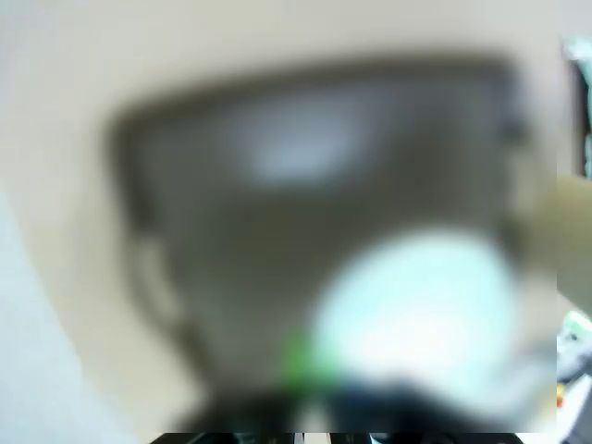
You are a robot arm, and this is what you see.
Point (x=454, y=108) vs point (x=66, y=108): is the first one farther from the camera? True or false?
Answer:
true
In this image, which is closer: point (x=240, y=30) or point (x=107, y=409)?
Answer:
point (x=240, y=30)
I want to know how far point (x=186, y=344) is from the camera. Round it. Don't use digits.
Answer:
twenty-nine centimetres
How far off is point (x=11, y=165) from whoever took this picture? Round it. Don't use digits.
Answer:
twenty centimetres
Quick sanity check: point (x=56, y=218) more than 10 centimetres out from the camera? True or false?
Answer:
true
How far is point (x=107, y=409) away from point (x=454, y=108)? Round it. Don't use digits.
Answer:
forty-eight centimetres
